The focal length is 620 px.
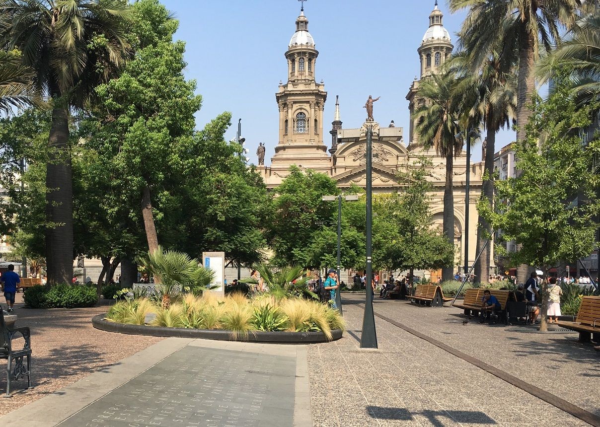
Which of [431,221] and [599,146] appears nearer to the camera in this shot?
[599,146]

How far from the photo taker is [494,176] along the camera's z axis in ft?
63.2

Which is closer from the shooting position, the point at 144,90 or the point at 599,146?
the point at 599,146

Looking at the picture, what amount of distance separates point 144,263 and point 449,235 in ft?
83.8

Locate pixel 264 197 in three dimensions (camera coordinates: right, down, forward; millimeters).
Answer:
(-2114, -932, 37000)

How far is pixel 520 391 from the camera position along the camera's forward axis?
27.2 feet

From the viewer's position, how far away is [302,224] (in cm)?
3197

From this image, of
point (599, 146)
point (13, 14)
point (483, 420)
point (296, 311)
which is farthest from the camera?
point (13, 14)

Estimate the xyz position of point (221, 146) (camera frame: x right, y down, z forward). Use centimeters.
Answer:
(-307, -262, 2439)

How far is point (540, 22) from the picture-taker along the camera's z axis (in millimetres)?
23344

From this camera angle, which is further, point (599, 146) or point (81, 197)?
point (81, 197)

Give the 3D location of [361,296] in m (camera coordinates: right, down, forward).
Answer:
(4.31, 5.84, 43.66)

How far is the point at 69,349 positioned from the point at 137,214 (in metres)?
14.7

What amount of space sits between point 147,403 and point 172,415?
0.58m

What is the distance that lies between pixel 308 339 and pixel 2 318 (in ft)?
24.1

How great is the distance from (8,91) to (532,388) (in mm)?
12513

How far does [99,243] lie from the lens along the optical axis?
1030 inches

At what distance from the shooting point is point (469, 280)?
47312 mm

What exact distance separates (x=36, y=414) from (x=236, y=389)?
2512 millimetres

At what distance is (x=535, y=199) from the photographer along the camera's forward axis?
54.3 feet

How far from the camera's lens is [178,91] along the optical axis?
2309 centimetres

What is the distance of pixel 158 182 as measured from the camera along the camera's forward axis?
23438 mm

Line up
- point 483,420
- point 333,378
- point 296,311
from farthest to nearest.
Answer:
point 296,311
point 333,378
point 483,420
